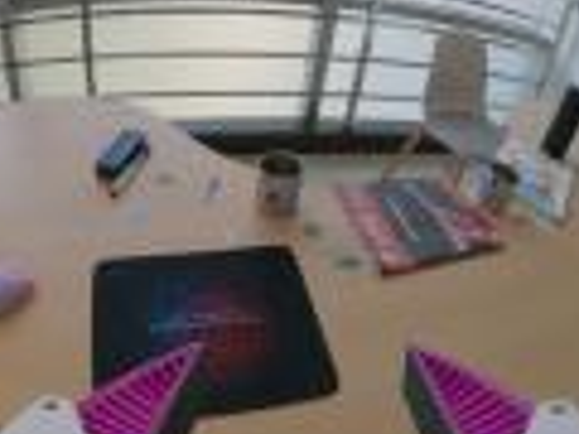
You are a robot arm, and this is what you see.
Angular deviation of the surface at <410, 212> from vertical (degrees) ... 88°
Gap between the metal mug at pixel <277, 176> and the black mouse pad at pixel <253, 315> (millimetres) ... 69 mm
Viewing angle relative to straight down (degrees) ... 47°
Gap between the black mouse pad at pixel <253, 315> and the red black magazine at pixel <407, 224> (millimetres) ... 126 mm
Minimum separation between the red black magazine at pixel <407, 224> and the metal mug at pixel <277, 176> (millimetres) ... 90 mm
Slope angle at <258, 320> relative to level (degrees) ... 1°
